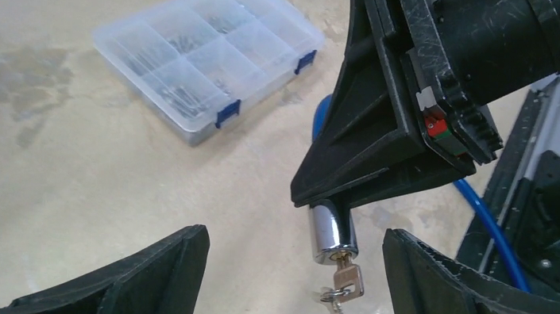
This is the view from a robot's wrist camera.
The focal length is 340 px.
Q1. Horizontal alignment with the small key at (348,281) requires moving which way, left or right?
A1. Right.

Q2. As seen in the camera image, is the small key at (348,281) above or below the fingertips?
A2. Below.

